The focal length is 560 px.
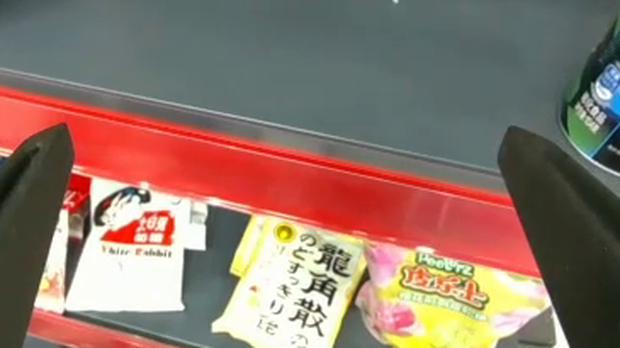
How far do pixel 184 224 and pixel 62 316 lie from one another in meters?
0.180

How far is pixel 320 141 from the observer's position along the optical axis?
270mm

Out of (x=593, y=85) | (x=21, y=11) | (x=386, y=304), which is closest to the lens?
(x=593, y=85)

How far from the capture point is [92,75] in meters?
0.282

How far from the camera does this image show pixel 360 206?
27.5 centimetres

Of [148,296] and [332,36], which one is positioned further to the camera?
[148,296]

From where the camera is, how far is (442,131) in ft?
0.920

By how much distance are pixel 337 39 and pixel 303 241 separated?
0.396 m

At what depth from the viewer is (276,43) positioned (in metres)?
0.310

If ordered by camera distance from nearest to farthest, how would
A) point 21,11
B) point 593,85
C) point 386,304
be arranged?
point 593,85 < point 21,11 < point 386,304

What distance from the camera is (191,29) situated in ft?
1.020

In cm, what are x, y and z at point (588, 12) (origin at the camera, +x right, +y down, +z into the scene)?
(16.1, -9.5, 34.8)

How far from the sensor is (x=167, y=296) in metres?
0.638

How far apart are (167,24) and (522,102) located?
7.69 inches

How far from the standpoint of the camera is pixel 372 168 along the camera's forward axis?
27.0 centimetres

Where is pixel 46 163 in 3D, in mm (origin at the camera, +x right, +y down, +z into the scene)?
(-53, -2, 107)

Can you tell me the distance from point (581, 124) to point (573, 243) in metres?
0.188

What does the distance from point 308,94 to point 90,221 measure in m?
0.480

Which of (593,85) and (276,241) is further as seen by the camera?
(276,241)

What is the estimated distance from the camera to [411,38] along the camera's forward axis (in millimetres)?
321

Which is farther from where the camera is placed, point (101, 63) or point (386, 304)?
point (386, 304)

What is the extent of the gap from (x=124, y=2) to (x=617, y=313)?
0.998ft

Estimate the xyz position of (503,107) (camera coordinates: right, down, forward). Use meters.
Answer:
(0.095, -0.033, 0.294)
